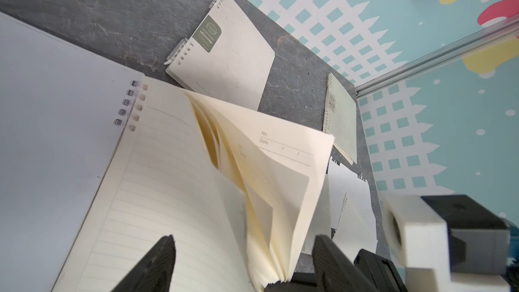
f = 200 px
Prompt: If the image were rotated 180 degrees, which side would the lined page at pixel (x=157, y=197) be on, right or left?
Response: right

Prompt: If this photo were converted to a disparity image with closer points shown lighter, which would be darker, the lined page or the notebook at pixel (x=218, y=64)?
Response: the notebook

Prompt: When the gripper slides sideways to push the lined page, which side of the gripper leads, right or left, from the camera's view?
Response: left

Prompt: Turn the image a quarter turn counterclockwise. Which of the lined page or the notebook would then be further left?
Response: the notebook

